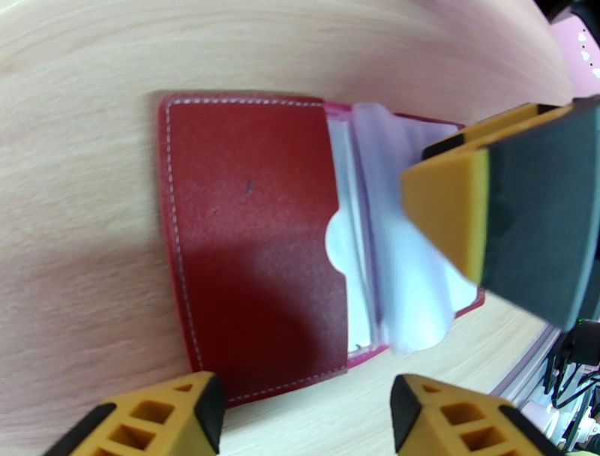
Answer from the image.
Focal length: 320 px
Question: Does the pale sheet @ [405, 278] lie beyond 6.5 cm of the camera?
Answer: Yes

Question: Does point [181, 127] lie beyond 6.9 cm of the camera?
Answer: Yes

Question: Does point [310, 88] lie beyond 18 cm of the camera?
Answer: No

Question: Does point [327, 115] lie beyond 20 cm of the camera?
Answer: No

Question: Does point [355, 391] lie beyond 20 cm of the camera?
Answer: No

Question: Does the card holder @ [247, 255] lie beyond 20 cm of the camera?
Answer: No

